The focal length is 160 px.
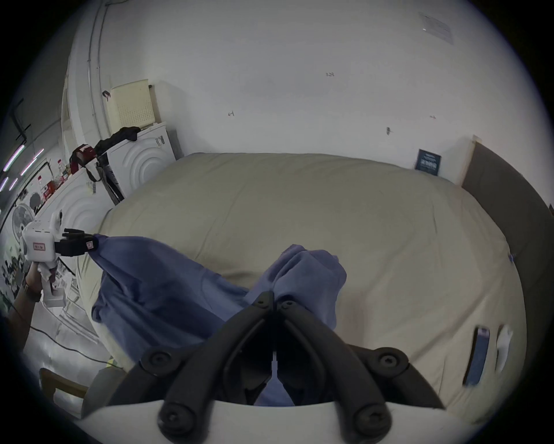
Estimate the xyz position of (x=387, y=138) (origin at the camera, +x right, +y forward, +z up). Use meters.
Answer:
(0.616, 0.707, 0.468)

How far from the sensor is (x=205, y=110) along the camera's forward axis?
3.082 ft

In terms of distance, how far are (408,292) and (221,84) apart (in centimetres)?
133.9

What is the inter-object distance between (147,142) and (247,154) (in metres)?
0.801

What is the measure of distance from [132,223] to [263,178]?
23.70 inches

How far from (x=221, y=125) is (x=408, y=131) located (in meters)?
1.197

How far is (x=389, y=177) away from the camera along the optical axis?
60.5cm

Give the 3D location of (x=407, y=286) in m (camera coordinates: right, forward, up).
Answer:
(0.275, 0.257, -0.135)

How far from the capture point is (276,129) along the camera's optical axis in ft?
2.976

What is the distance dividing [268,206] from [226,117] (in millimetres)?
864

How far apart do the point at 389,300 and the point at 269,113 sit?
103.9cm

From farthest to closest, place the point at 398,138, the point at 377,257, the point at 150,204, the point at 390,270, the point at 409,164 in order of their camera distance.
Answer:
the point at 409,164 > the point at 398,138 > the point at 150,204 > the point at 377,257 > the point at 390,270

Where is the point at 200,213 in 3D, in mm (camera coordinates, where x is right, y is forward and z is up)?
(-255, 507, 28)

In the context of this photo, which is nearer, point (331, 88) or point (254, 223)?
point (254, 223)

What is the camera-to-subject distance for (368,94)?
0.594m

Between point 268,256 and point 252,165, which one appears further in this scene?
point 252,165

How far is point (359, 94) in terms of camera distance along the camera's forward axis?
616 mm

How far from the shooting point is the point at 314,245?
0.371 metres

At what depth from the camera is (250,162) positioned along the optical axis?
80.7cm

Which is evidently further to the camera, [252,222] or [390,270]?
[252,222]

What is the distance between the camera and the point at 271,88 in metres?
0.738

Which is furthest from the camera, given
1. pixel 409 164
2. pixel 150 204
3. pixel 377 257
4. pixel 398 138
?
pixel 409 164

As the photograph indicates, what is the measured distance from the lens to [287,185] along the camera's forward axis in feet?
1.932
